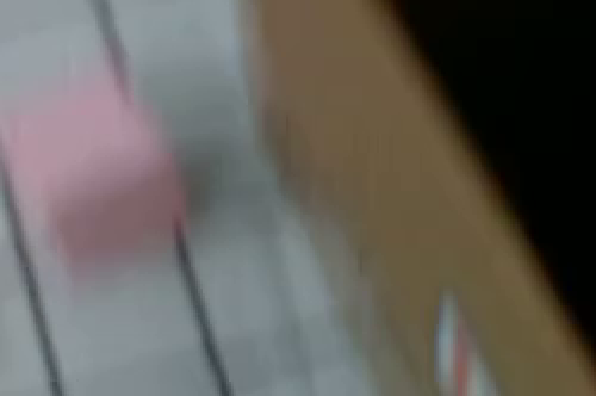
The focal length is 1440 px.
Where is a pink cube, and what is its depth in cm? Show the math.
Pixel: (87, 156)
Edge pixels: (60, 92), (124, 251)
Size in the image = √((124 - 60)² + (251 - 92)²) = 171 px
True size ≈ 4.2 cm
Distance = focal length · true size / size in the image = 1440 · 4.2 / 171 = 35.4 cm
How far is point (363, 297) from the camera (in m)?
0.304
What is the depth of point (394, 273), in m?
0.259
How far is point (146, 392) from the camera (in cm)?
35.9
